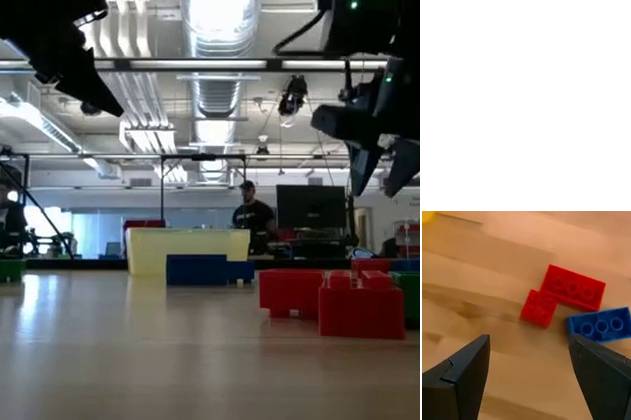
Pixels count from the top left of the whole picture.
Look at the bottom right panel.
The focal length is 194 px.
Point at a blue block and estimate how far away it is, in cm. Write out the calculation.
Position in the image: (602, 323)
Opposite edges: (598, 311), (603, 342)
Size in the image = √((603 - 598)² + (342 - 311)²) = 31 px
Physical size ≈ 3.2 cm
Depth = focal length × physical size / size in the image = 194 × 3.2 / 31 = 20.0 cm
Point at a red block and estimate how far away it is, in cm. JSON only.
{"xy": [564, 292], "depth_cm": 21.5}
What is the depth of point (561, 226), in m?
0.25
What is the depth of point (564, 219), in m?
0.25
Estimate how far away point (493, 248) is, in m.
0.24
